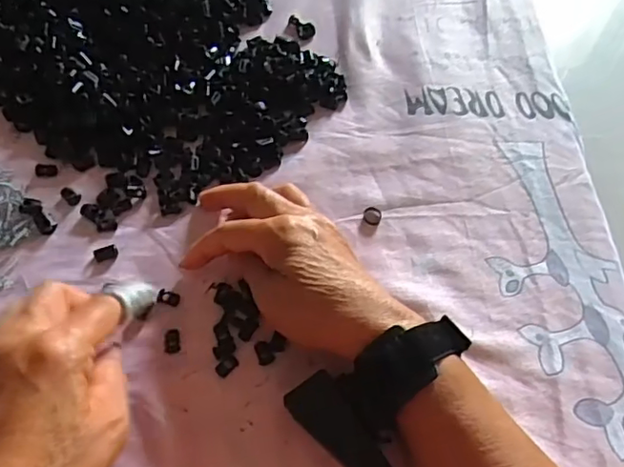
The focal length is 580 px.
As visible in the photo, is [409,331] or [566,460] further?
[566,460]

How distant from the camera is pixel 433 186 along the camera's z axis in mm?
435

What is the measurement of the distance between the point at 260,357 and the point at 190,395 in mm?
48

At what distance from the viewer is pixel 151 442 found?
0.34 m

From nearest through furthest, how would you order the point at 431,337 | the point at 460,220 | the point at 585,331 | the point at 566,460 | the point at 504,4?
the point at 431,337, the point at 566,460, the point at 585,331, the point at 460,220, the point at 504,4

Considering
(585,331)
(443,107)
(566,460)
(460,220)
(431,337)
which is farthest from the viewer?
(443,107)

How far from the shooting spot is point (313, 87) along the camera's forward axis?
1.532ft

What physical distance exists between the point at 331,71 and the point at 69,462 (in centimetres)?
34.6

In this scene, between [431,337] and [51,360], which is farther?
[431,337]

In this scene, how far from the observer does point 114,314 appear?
31.1cm

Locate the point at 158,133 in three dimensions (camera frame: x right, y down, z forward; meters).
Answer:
(-0.115, -0.075, 0.439)

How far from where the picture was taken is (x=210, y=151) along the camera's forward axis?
0.43m

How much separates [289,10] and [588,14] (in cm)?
170.6

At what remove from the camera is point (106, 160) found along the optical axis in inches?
16.93

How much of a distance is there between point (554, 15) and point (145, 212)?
1.93 metres

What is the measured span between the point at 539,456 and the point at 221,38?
385mm

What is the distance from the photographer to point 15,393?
26.0cm

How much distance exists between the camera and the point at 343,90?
1.544 ft

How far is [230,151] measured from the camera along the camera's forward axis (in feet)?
1.42

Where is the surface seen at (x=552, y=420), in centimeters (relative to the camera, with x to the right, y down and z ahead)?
(14.7, 11.5, 35.6)

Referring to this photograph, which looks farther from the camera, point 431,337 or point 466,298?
point 466,298

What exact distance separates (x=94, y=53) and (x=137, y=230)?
0.16 m

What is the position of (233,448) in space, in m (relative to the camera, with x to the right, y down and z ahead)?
(-0.045, 0.124, 0.336)
